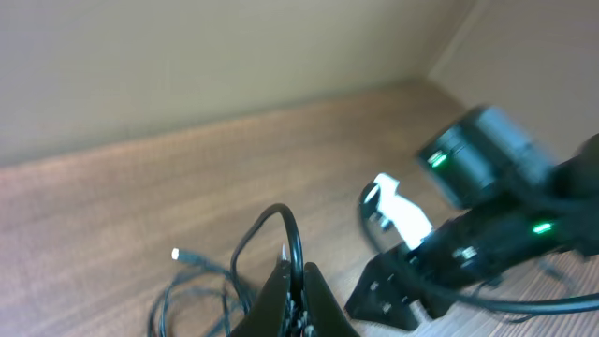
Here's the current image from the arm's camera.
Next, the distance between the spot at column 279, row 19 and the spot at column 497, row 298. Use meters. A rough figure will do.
0.55 m
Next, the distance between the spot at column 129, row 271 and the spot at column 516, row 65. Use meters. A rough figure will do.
0.91 m
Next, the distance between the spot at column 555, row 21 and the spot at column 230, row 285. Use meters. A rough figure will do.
0.85 m
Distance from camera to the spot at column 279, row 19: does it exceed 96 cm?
no
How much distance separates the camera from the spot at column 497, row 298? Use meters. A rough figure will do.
0.46 m
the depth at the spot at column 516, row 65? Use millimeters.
746 mm
